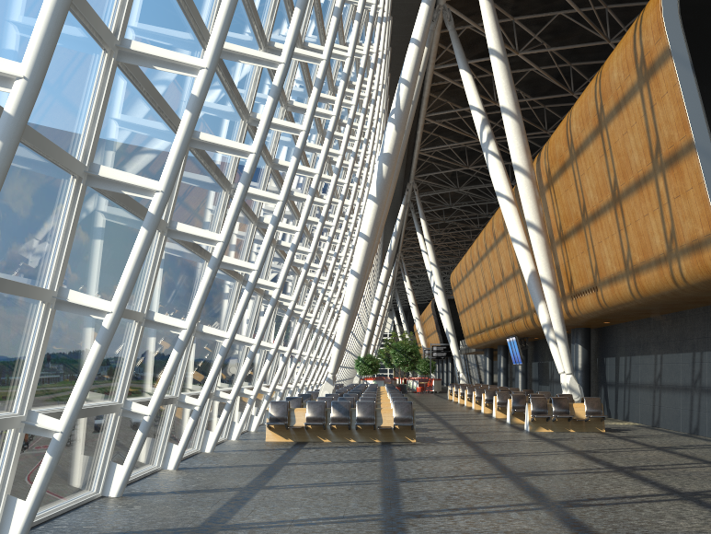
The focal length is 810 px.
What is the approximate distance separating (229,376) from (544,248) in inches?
462

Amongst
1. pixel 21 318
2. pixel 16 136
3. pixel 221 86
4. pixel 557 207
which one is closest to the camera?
pixel 16 136

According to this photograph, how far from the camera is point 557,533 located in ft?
24.1

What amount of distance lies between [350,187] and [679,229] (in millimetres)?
12787

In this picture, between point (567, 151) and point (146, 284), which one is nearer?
point (146, 284)

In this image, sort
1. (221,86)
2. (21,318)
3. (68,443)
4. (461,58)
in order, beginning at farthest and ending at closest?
(461,58) > (221,86) > (68,443) > (21,318)

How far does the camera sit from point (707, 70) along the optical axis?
62.8 ft

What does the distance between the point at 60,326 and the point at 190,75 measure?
2561 millimetres

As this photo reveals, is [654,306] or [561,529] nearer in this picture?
[561,529]

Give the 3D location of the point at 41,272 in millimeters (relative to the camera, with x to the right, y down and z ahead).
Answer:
(-2655, 52, 6863)

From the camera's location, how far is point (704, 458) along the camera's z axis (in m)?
14.1

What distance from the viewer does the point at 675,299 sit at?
57.1 ft

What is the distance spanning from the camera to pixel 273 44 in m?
12.9

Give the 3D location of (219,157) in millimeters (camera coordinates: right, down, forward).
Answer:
(-1947, -1537, 11852)

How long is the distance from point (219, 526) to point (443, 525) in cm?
220

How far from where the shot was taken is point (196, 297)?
31.8ft

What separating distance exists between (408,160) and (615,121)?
33.6m

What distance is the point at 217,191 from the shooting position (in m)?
12.2

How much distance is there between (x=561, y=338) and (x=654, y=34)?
1180cm

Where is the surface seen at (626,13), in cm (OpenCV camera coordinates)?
(1231, -1137, 3896)

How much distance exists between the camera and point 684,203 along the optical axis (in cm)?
1486

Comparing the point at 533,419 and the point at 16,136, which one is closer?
the point at 16,136

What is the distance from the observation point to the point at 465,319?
50802mm
